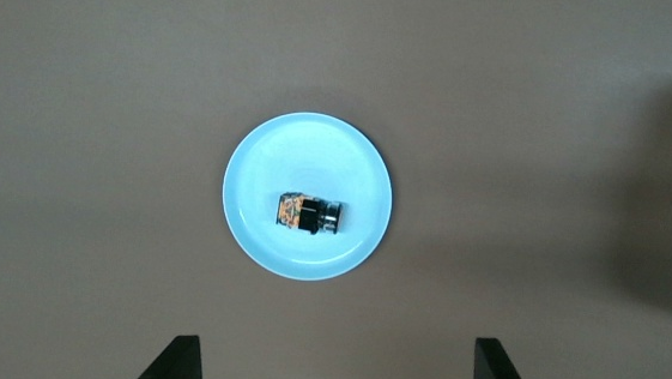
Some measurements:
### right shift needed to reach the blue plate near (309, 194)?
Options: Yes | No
No

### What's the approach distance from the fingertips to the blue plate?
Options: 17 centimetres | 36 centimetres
36 centimetres

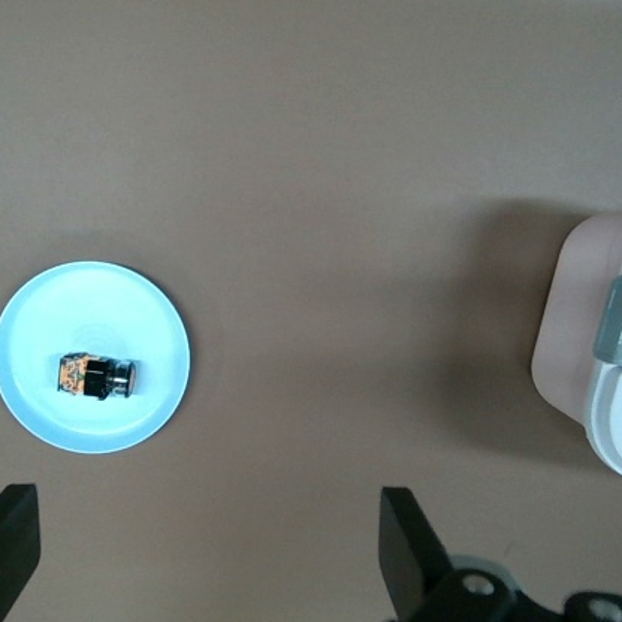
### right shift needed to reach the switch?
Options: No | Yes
No

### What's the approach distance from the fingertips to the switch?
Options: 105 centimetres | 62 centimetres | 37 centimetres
37 centimetres

